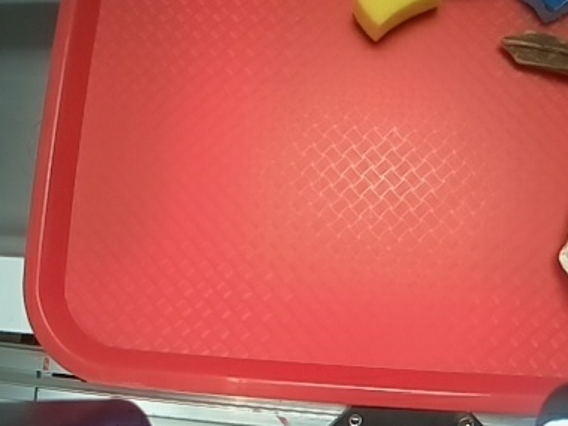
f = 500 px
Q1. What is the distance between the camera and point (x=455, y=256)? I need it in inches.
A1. 10.5 in

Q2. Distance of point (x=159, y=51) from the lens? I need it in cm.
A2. 30.9 cm

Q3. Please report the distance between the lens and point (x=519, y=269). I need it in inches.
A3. 10.2 in

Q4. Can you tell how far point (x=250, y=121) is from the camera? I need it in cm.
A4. 29.3 cm

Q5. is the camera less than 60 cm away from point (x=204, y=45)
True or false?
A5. True

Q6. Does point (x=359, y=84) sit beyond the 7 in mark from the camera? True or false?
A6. True

